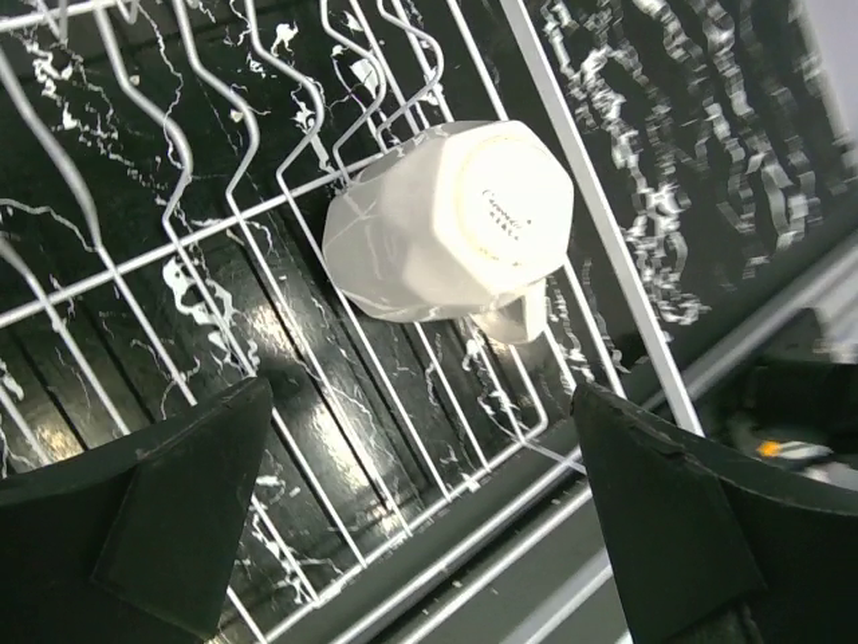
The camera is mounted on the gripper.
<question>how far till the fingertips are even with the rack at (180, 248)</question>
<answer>4.2 in</answer>
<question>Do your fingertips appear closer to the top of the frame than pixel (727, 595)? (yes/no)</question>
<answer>Yes</answer>
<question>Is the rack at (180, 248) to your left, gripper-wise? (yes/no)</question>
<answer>Yes</answer>
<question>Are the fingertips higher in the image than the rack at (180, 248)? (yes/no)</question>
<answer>No</answer>
